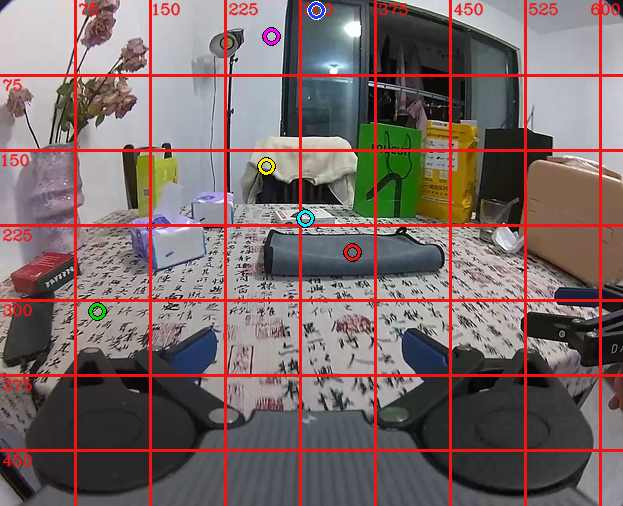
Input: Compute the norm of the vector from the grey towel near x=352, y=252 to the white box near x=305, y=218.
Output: My estimate is 0.23 meters.
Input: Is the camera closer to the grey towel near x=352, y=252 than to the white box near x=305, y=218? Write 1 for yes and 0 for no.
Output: 1
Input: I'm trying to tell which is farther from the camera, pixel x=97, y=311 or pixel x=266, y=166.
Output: The farther one is pixel x=266, y=166.
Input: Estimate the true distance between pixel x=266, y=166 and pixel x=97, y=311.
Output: It comes to 1.32 meters.
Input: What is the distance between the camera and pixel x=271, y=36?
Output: Estimated at 1.72 meters.
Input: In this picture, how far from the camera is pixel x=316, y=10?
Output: Roughly 1.74 meters.
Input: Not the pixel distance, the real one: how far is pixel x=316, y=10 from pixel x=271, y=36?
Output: My estimate is 0.50 meters.
